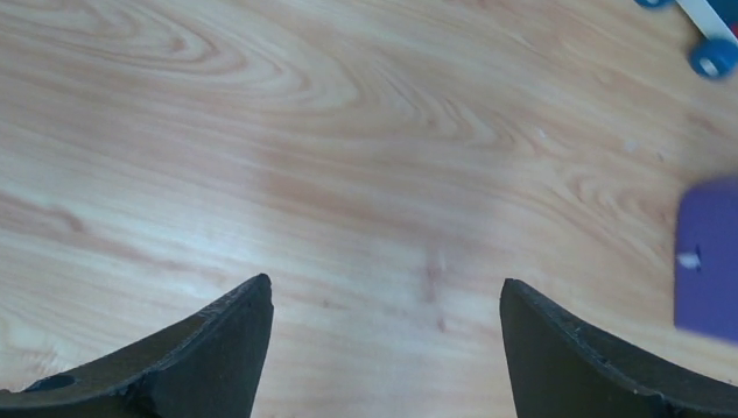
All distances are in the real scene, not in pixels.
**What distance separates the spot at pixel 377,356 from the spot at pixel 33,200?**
About 21.8 centimeters.

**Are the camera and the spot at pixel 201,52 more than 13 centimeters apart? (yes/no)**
Yes.

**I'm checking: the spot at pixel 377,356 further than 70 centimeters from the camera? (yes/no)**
No.

